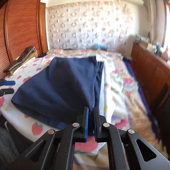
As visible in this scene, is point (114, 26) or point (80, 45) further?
point (80, 45)

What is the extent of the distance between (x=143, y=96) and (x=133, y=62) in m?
1.49

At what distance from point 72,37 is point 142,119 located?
2.26 m

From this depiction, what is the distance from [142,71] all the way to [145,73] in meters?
0.12

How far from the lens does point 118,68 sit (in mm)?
928

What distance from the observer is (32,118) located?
0.654 feet

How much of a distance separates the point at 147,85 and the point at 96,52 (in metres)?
1.07

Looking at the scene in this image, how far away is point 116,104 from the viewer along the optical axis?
52.8cm

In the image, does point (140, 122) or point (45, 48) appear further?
point (45, 48)

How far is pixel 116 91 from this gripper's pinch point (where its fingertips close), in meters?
0.57

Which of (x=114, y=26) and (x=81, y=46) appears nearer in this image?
(x=114, y=26)

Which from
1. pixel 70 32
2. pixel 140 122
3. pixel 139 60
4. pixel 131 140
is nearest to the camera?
pixel 131 140

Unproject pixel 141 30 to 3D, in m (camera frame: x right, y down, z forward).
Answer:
(1.425, -1.470, 1.366)

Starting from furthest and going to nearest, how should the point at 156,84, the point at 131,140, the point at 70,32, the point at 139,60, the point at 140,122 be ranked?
the point at 70,32, the point at 139,60, the point at 156,84, the point at 140,122, the point at 131,140

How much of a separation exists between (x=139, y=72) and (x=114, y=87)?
1216 millimetres

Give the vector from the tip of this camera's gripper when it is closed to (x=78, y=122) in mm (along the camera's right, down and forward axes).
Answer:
(-18, -2, -44)

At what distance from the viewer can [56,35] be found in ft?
6.24

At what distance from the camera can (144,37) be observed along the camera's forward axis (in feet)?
4.22

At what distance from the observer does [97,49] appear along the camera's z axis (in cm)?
178.7

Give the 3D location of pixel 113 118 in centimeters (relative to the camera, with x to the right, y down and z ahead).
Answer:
(17.5, 20.5, 44.9)

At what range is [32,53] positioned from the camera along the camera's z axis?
1.704 ft

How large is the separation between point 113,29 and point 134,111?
1953 millimetres

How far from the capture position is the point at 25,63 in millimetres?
472

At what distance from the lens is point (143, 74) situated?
1.26 m

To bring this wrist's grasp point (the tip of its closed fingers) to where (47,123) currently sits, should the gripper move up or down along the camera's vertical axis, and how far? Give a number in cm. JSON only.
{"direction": "down", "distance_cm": 6.0}

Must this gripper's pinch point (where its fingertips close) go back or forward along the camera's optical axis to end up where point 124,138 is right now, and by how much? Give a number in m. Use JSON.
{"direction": "back", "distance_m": 0.070}

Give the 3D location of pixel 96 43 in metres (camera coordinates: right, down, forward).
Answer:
(0.297, -1.102, 1.922)
